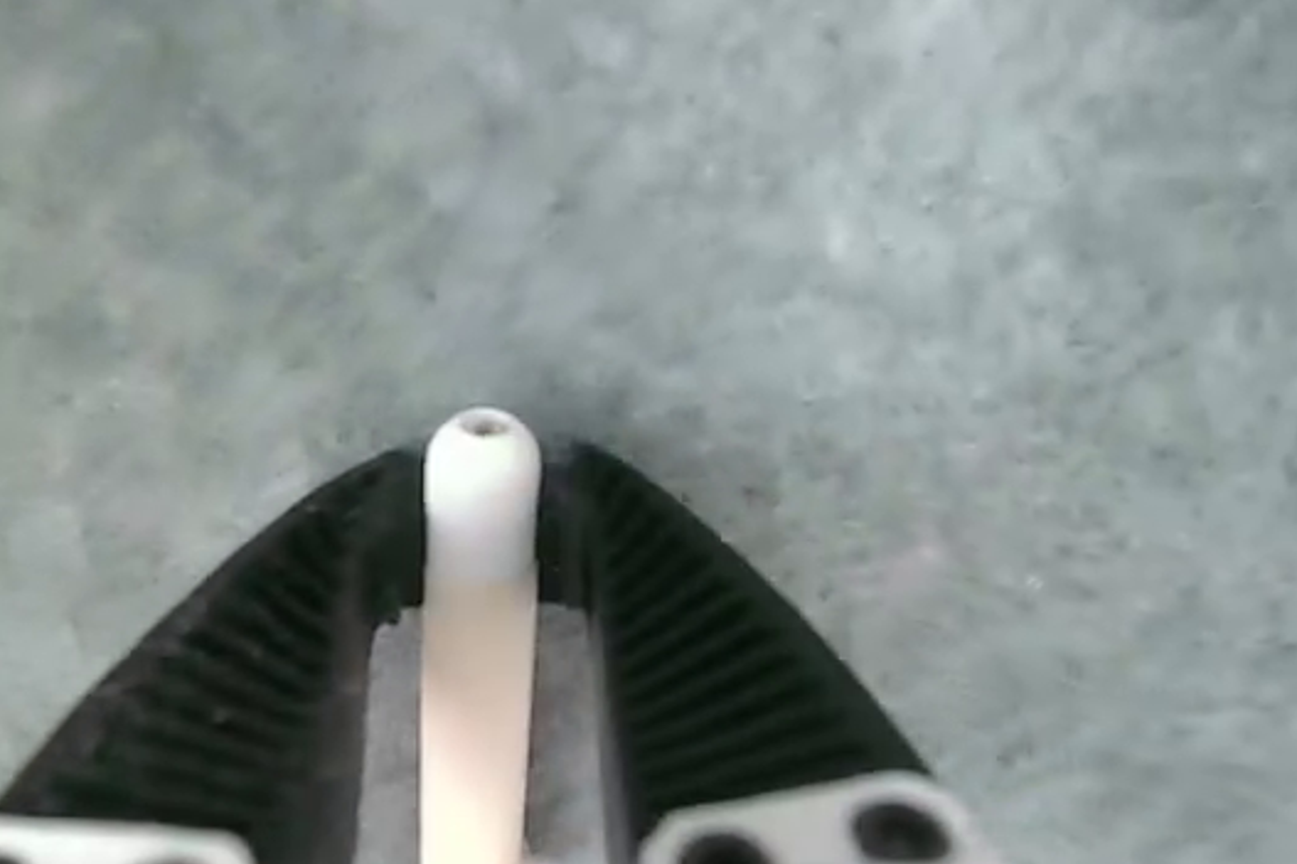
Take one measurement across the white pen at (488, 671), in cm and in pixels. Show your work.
Physical span ≈ 1.2 cm
Opposite edges: (422, 671), (532, 671)
Span in pixels = 532 − 422 = 110 px
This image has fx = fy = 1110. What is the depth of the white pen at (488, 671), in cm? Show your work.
Depth = focal length × physical span ÷ span in pixels = 1110 × 1.2 ÷ 110 = 12.1 cm
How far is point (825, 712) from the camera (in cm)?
8.9
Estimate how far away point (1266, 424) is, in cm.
11.5
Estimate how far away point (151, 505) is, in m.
0.117
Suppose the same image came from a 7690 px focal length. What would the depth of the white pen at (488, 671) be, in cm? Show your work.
Depth = focal length × physical span ÷ span in pixels = 7690 × 1.2 ÷ 110 = 83.9 cm
